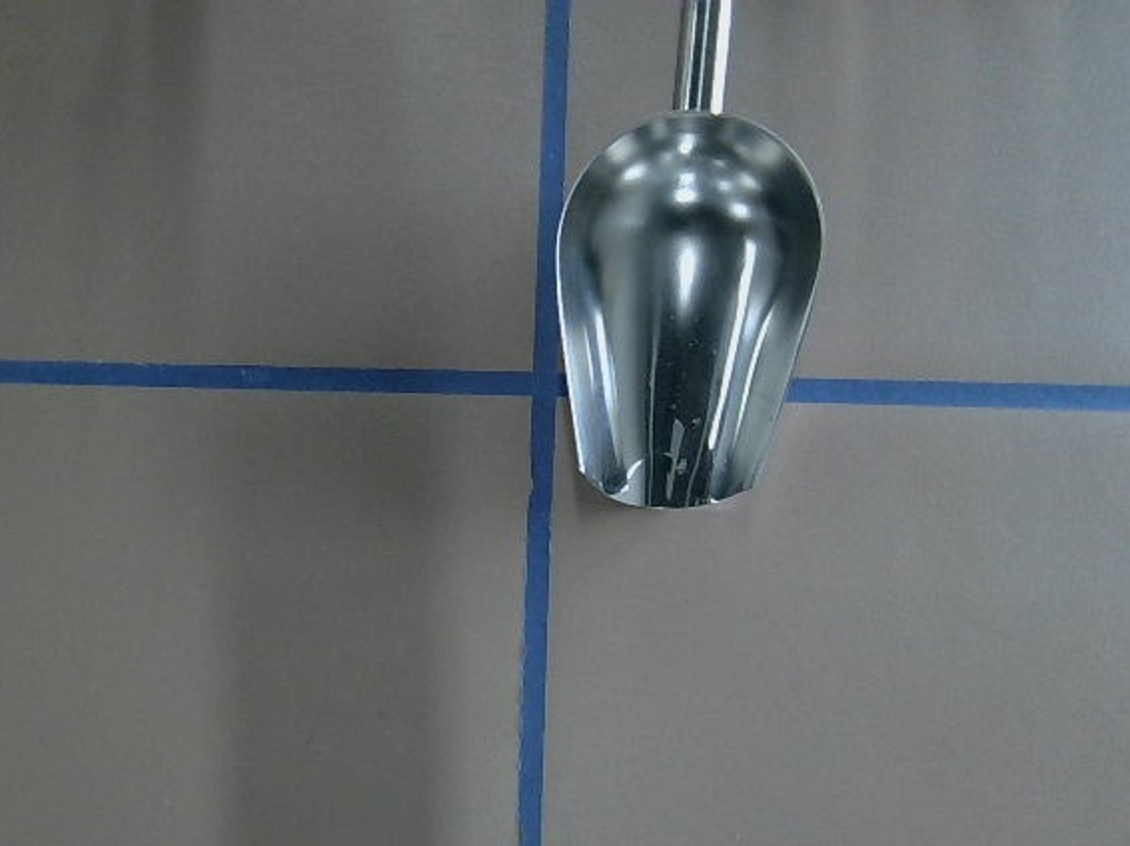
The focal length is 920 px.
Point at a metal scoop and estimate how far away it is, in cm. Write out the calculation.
Location: (689, 228)
Opposite edges: (558, 254), (819, 254)
Apparent size = 819 - 558 = 261 px
Real size ≈ 9.4 cm
Depth = focal length * real size / apparent size = 920 * 9.4 / 261 = 33.1 cm
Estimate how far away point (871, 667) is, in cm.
36.9
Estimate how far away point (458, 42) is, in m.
0.38
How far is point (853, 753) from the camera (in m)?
0.37
